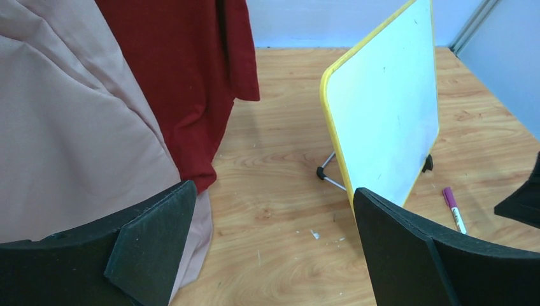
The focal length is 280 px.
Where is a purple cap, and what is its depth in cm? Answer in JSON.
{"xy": [447, 191], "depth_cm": 50.5}
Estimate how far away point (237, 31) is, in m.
0.295
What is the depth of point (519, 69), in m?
0.734
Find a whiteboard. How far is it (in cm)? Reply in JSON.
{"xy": [379, 81], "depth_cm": 34.0}
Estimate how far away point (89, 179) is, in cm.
19.8
